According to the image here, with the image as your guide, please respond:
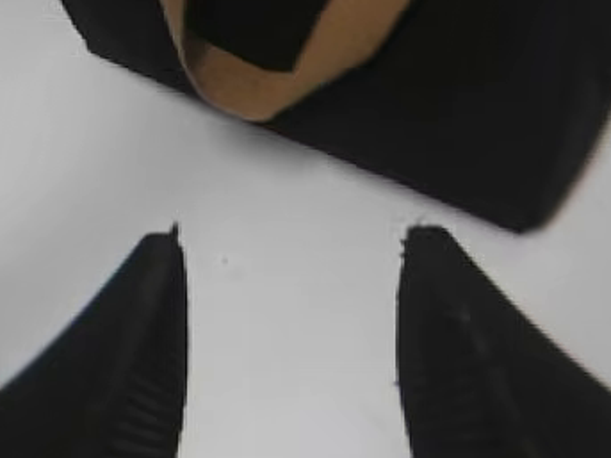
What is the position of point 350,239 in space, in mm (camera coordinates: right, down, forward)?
(20, 5, 391)

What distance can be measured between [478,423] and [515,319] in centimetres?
1.6

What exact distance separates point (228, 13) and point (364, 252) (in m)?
0.119

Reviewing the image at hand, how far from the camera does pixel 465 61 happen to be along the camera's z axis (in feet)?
1.057

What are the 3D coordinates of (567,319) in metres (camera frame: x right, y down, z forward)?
(0.108, 0.037, 0.368)

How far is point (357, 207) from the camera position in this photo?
398 millimetres

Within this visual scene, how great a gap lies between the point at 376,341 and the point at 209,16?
153 mm

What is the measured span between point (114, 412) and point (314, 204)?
12.65 inches

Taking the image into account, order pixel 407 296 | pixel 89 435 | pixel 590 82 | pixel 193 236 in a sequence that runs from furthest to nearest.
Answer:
pixel 193 236, pixel 590 82, pixel 407 296, pixel 89 435

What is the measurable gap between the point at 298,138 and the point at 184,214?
0.063 meters

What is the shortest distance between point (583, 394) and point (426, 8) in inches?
9.89

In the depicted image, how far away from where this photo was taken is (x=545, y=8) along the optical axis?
0.294 metres

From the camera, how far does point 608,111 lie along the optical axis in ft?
1.304

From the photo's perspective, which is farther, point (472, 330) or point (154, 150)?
point (154, 150)

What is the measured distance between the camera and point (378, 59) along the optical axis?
0.339 m

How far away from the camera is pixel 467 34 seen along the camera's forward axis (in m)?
0.314

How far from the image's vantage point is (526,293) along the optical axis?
37.5cm

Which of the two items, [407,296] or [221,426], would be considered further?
[221,426]

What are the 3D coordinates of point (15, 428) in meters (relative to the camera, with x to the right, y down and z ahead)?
(-0.024, 0.016, 0.076)

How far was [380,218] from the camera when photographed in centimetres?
39.4

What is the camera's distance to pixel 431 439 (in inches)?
4.11

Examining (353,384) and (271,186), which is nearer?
(353,384)

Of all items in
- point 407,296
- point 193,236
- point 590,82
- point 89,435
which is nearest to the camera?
point 89,435
